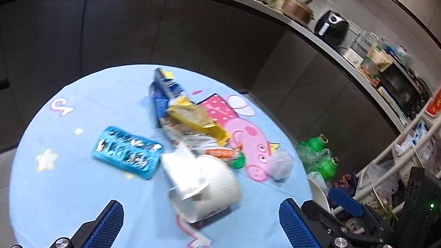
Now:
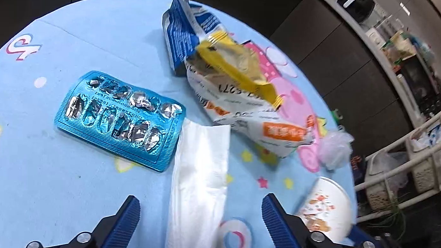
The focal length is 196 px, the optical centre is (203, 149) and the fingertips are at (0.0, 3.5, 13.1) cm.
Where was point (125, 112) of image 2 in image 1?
[129, 149]
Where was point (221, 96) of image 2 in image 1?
[184, 137]
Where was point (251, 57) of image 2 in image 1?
[203, 110]
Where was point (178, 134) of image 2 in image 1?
[158, 159]
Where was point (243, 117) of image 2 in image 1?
[195, 148]
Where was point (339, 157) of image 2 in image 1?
[282, 169]
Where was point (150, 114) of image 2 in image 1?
[142, 150]
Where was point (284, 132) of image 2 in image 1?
[218, 153]
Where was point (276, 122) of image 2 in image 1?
[213, 149]
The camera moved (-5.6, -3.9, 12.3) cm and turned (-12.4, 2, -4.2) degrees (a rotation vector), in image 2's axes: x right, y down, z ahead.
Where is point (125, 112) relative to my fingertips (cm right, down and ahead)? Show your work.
In image 1: (129, 149)
Lens distortion: small
Corrected for the turn = (129, 149) rotated by (12.4, -2, 4.2) degrees = (121, 100)
Disparity in y = 100 - 112 = -12 px
Pixels from centre = 100 - 149 = -49 px
Depth = (focal length * move down - pixels from centre * move ahead) / disparity = (196 * (-3.9) - (-49) * 12.3) / (-12) = (-764.4 - (-602.7)) / (-12) = -161.7 / (-12) = 13.5 cm
Right of the camera: about -5.7 cm
Down from the camera: about -2.7 cm
From the fingertips = (right, down, depth) - fingertips = (-5.7, -2.7, 13.5) - (0.0, 3.5, 13.1) = (-5.7, -6.2, 0.4) cm
Between the fingers? no
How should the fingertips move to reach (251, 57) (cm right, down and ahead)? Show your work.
In image 1: (203, 110)
Lens distortion: too large to triangulate
Depth by eye: about 18.5 cm
Right of the camera: about 5.1 cm
Down from the camera: about -9.7 cm
From the fingertips = (right, down, depth) - fingertips = (5.1, -9.7, 18.5) - (0.0, 3.5, 13.1) = (5.1, -13.2, 5.4) cm
Between the fingers? no
